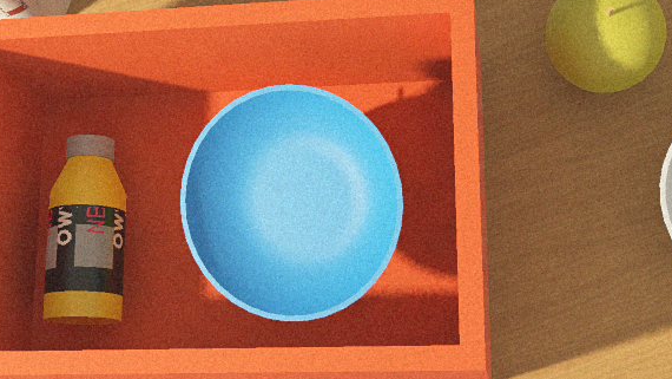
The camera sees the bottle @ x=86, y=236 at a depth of 70.3 centimetres.
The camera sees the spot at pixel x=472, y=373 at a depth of 60.6 centimetres.
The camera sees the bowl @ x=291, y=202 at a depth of 65.4 centimetres.
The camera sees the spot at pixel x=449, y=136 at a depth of 73.0 centimetres.
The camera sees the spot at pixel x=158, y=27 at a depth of 64.8 centimetres.
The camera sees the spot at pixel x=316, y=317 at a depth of 62.8 centimetres.
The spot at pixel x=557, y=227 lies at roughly 71.0 centimetres from the camera.
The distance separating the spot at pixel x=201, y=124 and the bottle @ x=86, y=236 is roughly 10.8 centimetres.
